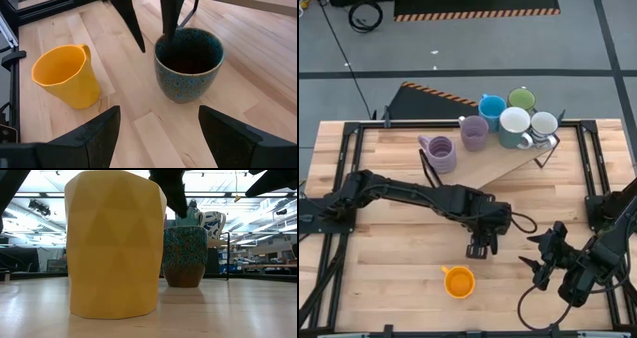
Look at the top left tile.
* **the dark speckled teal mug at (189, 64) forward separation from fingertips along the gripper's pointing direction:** 18 centimetres
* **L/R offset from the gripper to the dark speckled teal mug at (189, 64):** right 7 centimetres
